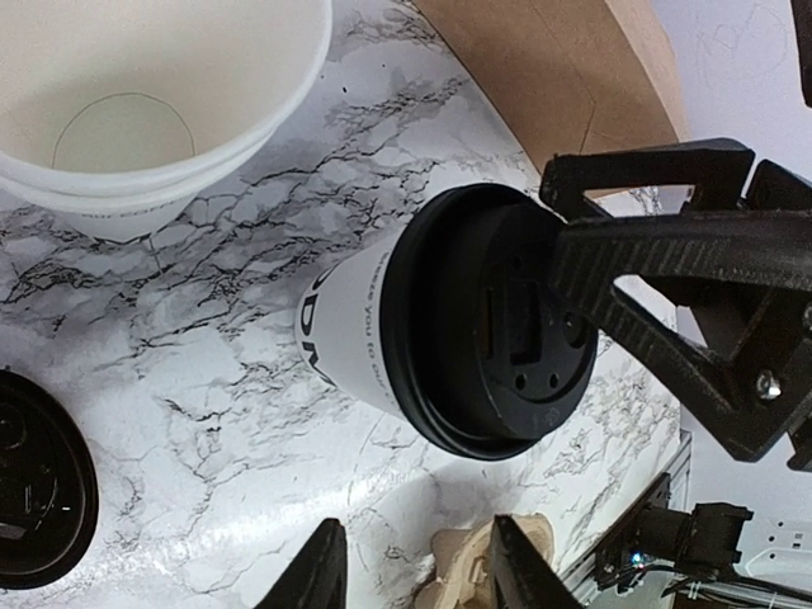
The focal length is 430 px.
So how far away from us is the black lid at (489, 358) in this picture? Around 10.9cm.
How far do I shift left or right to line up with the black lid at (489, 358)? Right by 1.8cm.
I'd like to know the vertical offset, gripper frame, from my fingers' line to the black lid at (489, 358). Up by 3.1cm.
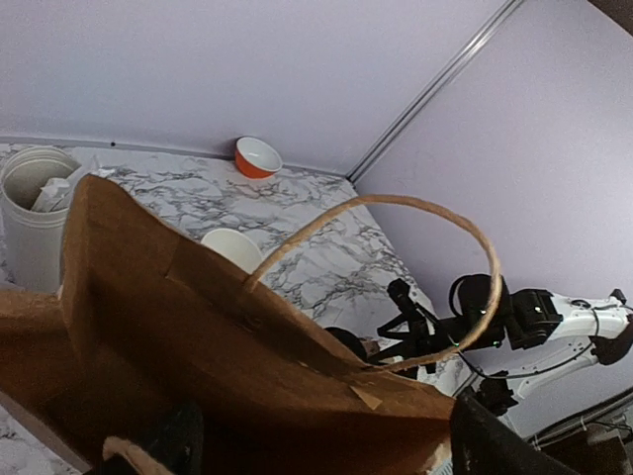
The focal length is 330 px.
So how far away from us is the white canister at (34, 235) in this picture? Around 25.4cm.
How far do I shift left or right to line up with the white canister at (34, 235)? Left by 29.6cm.
